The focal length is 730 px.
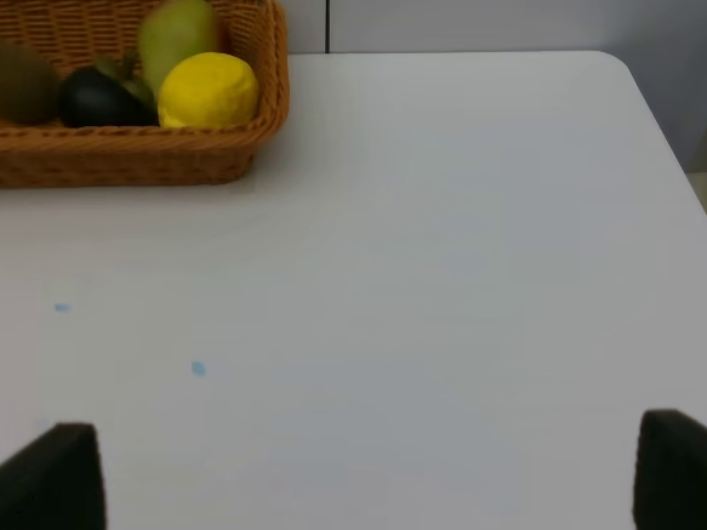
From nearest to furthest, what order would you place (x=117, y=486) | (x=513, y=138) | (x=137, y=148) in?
(x=117, y=486) < (x=137, y=148) < (x=513, y=138)

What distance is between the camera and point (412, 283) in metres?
0.486

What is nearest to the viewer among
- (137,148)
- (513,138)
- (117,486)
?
(117,486)

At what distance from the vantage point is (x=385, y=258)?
50.0 centimetres

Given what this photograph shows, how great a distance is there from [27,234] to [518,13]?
0.450 m

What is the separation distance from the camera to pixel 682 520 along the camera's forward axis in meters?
0.105

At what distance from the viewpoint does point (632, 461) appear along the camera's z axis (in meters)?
0.402

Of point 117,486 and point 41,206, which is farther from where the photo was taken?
point 41,206

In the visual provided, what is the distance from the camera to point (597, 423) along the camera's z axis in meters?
0.418

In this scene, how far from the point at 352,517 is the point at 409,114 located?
354mm

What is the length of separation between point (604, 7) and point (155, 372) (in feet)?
1.645

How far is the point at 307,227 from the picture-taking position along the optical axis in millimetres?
519

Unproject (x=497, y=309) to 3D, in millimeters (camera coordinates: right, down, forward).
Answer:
(93, 29, 473)

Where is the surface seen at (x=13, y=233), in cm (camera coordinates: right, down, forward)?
(-23.3, -2.2, 50.4)

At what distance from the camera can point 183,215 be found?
522 millimetres

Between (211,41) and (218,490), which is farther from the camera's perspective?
(211,41)

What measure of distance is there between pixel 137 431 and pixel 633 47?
1.829 ft

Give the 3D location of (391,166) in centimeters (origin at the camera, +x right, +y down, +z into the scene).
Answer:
(2.9, -7.6, 56.9)

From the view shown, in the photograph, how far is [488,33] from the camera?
2.202 ft

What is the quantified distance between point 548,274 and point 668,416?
1.287ft

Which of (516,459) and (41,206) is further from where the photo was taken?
(41,206)

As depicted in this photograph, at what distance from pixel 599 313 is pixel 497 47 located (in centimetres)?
31.3

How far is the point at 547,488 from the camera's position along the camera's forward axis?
390 millimetres
